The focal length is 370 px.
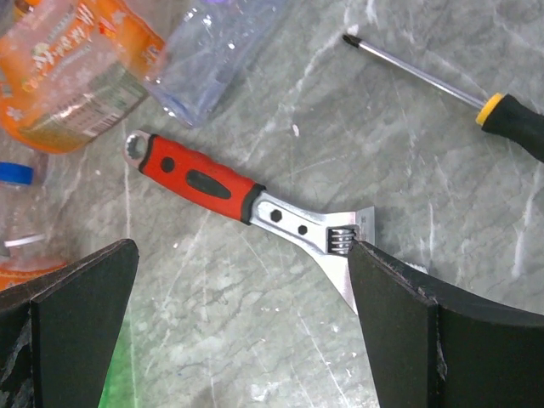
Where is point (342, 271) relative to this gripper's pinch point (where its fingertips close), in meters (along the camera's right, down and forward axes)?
(0.055, 0.023, 0.079)

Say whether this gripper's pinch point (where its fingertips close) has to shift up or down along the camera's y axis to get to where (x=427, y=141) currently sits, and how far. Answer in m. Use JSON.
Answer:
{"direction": "up", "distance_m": 0.056}

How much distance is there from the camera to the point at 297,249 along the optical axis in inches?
9.93

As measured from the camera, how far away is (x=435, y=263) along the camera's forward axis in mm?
220

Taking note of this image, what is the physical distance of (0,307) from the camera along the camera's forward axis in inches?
2.99

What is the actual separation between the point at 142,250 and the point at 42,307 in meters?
0.23

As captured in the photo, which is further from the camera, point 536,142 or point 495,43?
point 495,43

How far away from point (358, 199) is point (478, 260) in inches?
2.97

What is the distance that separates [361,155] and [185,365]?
0.665ft

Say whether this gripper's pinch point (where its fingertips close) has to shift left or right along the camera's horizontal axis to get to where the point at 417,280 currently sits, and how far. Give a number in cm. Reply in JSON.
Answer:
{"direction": "right", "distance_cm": 5.1}

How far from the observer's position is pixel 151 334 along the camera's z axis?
293 mm

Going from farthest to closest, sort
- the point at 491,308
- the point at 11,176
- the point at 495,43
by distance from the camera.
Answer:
the point at 11,176, the point at 495,43, the point at 491,308

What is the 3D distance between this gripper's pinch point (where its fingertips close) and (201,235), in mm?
139

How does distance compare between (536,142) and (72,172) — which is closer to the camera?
(536,142)

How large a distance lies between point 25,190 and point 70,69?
5.19 inches

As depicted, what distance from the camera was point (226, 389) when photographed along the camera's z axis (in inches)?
10.46

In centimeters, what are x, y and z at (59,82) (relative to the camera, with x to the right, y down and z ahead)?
(-16.6, -9.6, 28.0)

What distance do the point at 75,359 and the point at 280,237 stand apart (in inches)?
6.74

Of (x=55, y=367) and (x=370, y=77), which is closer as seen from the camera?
(x=55, y=367)

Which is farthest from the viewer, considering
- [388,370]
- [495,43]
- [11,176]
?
[11,176]

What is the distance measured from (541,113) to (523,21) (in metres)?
0.05

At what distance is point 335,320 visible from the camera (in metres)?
0.24

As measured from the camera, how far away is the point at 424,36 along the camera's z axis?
230mm

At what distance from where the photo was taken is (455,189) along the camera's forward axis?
0.719 feet

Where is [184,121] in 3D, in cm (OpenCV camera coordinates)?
(-7.0, -6.6, 29.2)

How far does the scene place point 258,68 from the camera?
272 mm

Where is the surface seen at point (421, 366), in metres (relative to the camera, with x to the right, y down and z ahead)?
(0.034, 0.037, 0.086)
